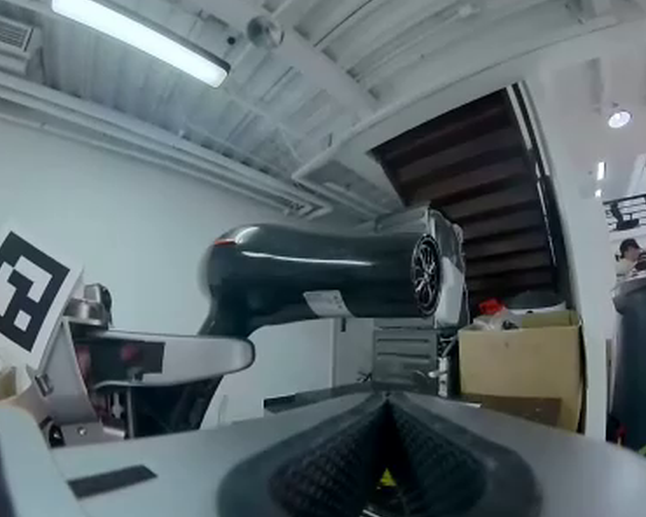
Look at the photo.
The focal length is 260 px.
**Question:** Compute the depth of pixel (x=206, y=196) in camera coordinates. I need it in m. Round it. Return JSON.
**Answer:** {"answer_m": 2.74}

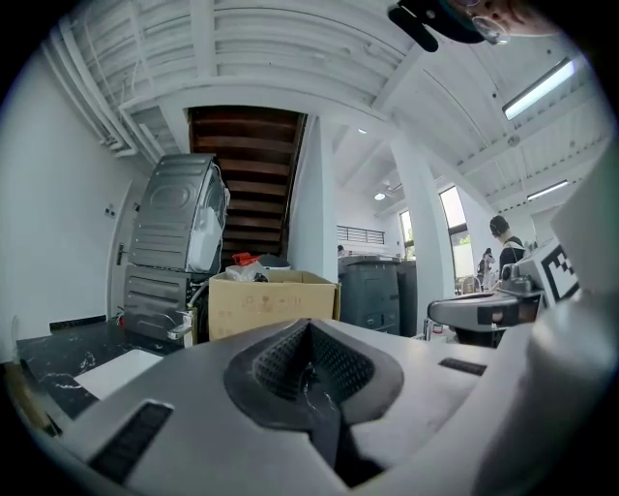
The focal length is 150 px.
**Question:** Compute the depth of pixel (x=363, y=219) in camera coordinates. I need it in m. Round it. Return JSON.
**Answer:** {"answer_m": 6.66}

